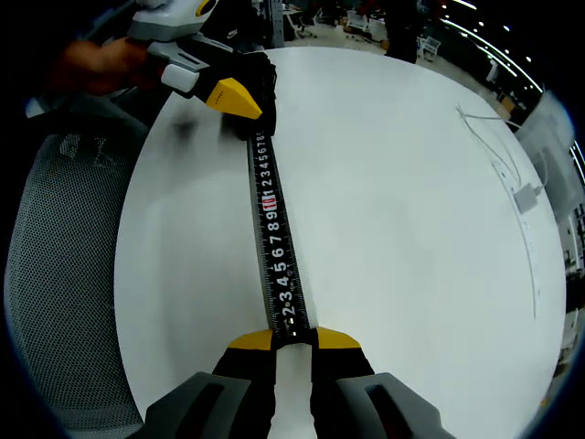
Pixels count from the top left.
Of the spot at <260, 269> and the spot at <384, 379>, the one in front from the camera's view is the spot at <384, 379>.
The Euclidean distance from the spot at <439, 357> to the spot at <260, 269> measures 6.7 inches.
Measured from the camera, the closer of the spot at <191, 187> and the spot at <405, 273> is the spot at <405, 273>.
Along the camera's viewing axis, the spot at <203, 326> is 4.8 inches out.
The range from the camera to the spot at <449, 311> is 4.6 inches.
